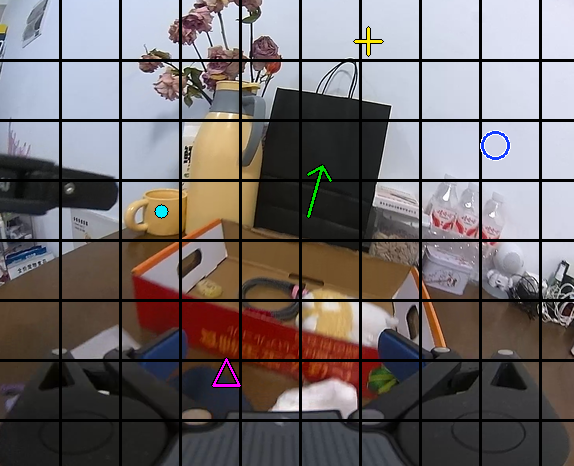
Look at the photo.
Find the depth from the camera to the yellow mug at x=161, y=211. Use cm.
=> 54.1 cm.
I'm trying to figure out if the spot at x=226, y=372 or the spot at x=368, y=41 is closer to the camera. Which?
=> The spot at x=226, y=372.
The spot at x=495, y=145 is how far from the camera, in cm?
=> 54.2 cm.
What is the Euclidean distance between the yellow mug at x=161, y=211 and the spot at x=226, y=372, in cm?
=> 38.1 cm.
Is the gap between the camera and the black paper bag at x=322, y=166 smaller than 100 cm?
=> Yes.
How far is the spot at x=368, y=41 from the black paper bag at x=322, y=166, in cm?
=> 35.1 cm.
